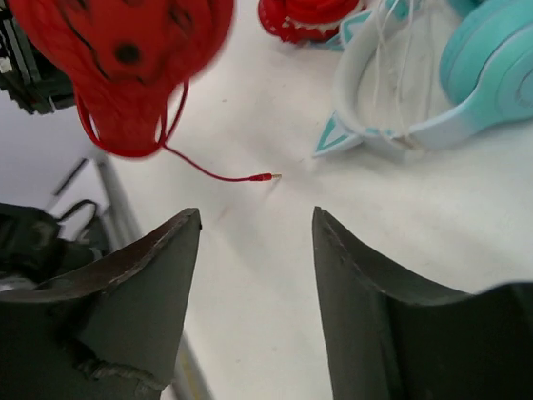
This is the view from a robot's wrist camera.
Input: The red ear cup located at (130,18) is where the headphones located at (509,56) has to end up. Which way does it move, left or right? Format: JSON
Output: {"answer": "left"}
Input: To reach the headphones, which is stationary, would the red ear cup move closer to the camera or farther from the camera? Format: JSON
Output: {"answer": "farther"}
